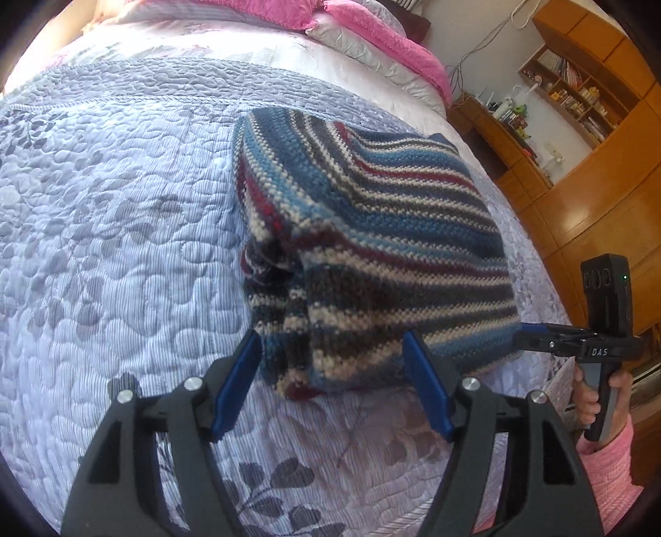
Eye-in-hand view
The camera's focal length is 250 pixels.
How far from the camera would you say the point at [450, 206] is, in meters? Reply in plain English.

The point at [450, 206] lies at roughly 0.205 meters from the camera.

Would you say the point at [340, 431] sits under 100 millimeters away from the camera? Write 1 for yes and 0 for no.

0

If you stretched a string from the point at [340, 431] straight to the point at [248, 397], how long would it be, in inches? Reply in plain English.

distance from the point at [340, 431] to the point at [248, 397] is roughly 2.5 inches

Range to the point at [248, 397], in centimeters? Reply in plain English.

The camera sees the point at [248, 397] at a depth of 13.4 centimeters.

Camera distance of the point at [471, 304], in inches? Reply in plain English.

The depth of the point at [471, 304] is 7.5 inches.

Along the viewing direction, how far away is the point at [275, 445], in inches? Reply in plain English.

The point at [275, 445] has a depth from the camera of 4.8 inches.

